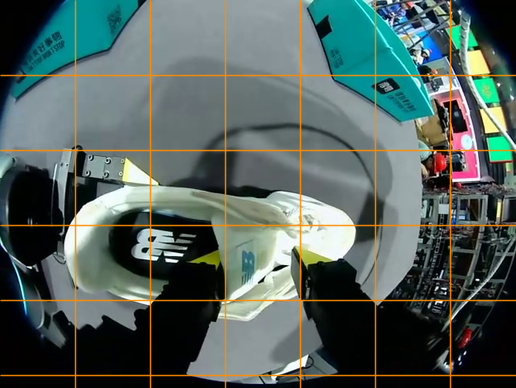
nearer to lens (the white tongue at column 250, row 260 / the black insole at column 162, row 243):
The white tongue
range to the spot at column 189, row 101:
17.0 centimetres
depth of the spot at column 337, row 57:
23.8 centimetres
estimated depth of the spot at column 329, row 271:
8.2 centimetres
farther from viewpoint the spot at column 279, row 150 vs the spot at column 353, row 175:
The spot at column 353, row 175
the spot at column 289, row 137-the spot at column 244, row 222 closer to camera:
The spot at column 244, row 222
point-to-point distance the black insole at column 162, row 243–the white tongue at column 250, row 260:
8.2 centimetres
